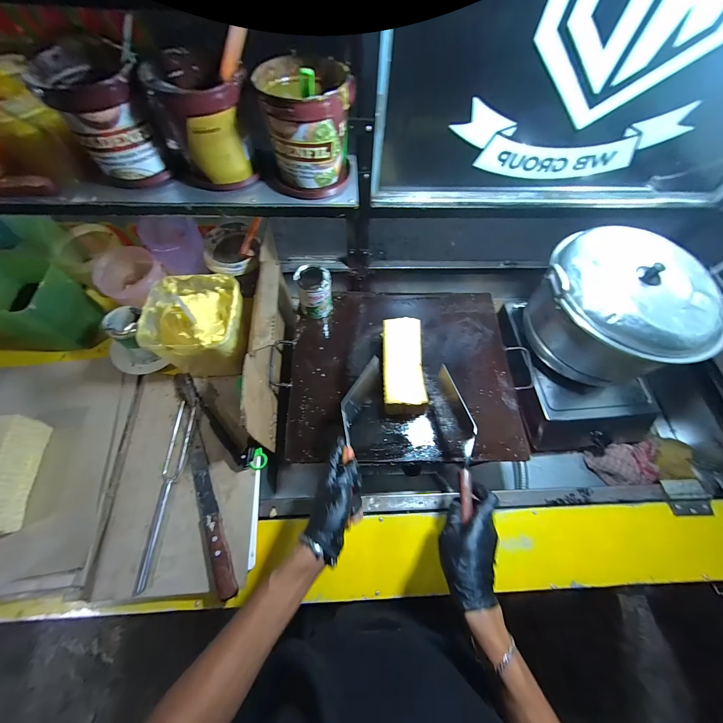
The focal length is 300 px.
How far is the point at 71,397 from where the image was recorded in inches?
23.68

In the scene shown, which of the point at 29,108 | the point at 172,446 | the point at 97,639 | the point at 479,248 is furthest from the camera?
the point at 479,248

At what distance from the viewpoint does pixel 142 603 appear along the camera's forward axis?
0.47 metres

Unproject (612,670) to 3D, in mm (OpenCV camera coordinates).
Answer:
(1022, 1259, 1239)

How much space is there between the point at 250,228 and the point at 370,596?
742 mm

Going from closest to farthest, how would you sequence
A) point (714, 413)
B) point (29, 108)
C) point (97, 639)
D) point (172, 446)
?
point (29, 108) → point (172, 446) → point (714, 413) → point (97, 639)

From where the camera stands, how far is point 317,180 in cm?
46.6

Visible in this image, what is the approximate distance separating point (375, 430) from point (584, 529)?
41.3cm

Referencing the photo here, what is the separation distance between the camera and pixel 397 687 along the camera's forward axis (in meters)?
0.26

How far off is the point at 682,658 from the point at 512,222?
2156mm

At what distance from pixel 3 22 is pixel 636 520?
48.54 inches

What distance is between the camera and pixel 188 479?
54.6cm

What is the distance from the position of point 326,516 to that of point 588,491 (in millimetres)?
496

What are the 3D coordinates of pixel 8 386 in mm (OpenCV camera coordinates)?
(-712, 50, 614)

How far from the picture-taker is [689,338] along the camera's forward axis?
515mm

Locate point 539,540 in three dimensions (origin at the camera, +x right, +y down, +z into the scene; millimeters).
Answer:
(315, 317, 539)

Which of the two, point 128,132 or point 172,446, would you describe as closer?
point 128,132

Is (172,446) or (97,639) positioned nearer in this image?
(172,446)

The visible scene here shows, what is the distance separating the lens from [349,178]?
0.51m

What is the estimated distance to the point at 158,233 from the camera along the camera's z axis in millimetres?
658

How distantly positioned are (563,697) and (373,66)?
81.85 inches

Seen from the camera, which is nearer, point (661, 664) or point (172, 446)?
point (172, 446)

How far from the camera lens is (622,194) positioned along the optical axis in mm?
705
